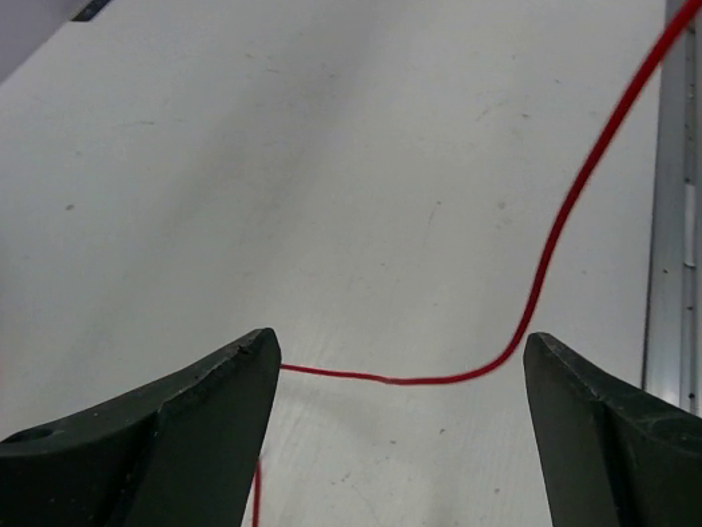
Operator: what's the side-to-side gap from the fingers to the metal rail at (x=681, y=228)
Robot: Something like 19.1 centimeters right.
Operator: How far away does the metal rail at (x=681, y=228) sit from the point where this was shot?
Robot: Estimated at 37.1 centimeters.
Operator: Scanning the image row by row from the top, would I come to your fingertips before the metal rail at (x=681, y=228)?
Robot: No.
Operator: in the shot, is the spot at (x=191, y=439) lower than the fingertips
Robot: Yes.
